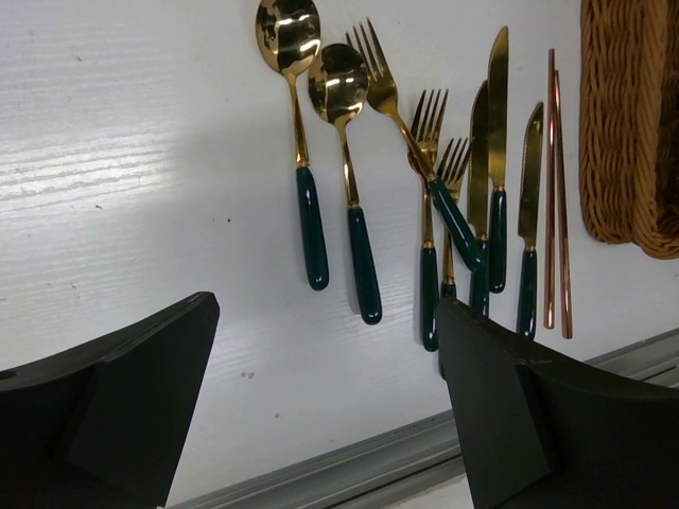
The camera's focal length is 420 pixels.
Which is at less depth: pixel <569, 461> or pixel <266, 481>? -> pixel <569, 461>
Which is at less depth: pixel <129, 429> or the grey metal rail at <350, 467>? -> pixel <129, 429>
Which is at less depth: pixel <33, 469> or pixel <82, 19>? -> pixel <33, 469>
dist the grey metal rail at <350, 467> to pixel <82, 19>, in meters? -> 0.345
